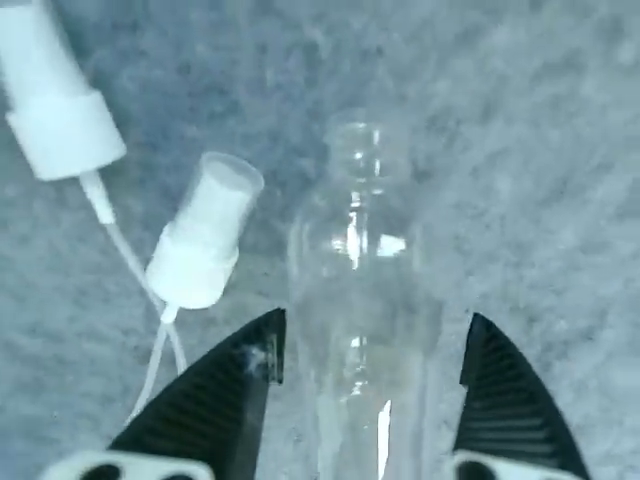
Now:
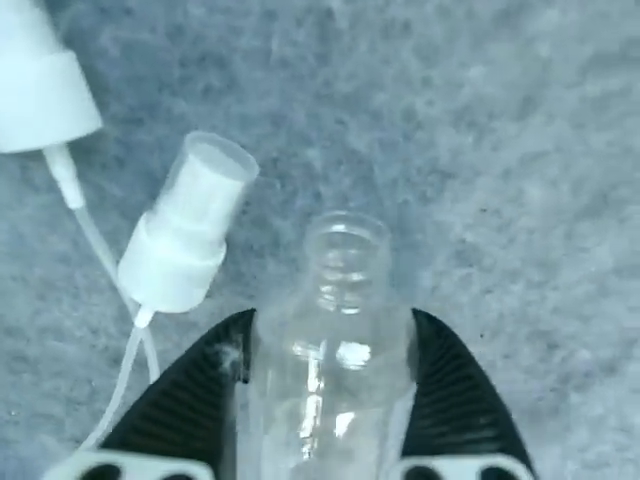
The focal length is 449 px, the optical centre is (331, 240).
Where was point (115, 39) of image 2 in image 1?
[133, 78]
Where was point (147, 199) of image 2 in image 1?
[166, 212]
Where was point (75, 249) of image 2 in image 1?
[105, 259]
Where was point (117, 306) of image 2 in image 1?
[145, 306]
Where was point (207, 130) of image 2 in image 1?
[218, 150]
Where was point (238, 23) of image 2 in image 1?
[237, 58]
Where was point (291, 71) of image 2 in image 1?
[284, 95]
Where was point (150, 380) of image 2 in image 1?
[177, 372]
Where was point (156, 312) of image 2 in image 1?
[180, 308]
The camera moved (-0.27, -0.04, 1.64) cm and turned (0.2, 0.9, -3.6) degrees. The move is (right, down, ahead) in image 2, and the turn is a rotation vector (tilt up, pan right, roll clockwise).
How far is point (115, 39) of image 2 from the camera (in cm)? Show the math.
In image 1: (133, 78)
Lens distortion: small
With the camera's turn undone = (133, 78) rotated by (-0.2, -0.9, 3.6) degrees = (135, 66)
Disparity in y = 66 - 39 = 27 px
Pixels from centre = 66 - 240 = -174 px
Depth = (focal length * move down - pixels from centre * move ahead) / disparity = (449 * (-0.04) - (-174) * 1.64) / 27 = (-17.96 - (-285.36)) / 27 = 267.4 / 27 = 9.9 cm
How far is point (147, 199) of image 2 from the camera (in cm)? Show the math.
In image 1: (166, 212)
Lens distortion: small
With the camera's turn undone = (166, 212) rotated by (-0.2, -0.9, 3.6) degrees = (160, 203)
Disparity in x = 160 - 147 = 13 px
Pixels from centre = 160 - 331 = -171 px
Depth = (focal length * move right - pixels from centre * move ahead) / disparity = (449 * (-0.27) - (-171) * 1.64) / 13 = (-121.23 - (-280.44)) / 13 = 159.21 / 13 = 12.2 cm
